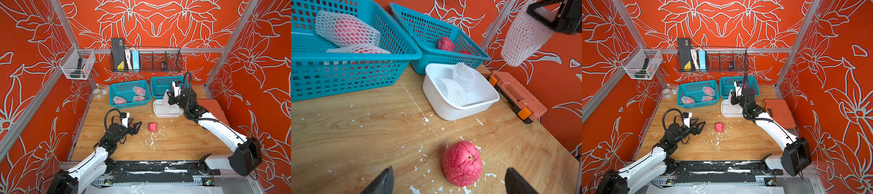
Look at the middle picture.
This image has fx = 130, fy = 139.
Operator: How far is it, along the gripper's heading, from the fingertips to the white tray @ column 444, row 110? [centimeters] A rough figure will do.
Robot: Around 21 cm to go.
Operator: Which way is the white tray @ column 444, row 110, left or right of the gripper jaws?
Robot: That's left.
